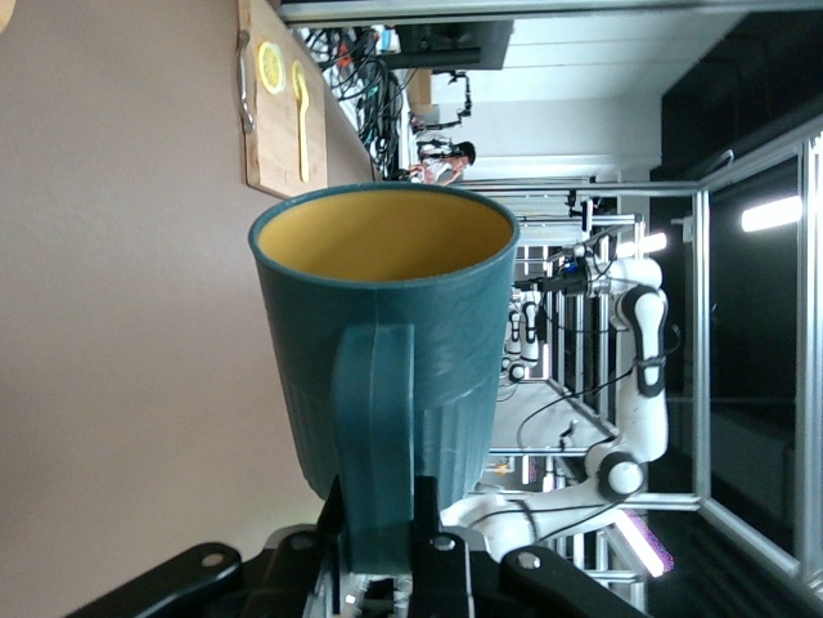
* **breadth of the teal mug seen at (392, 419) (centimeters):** 7
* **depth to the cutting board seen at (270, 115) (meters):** 0.64
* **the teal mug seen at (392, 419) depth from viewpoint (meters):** 0.11
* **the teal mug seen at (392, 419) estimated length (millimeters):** 118
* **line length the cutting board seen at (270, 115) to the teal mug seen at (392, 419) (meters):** 0.63
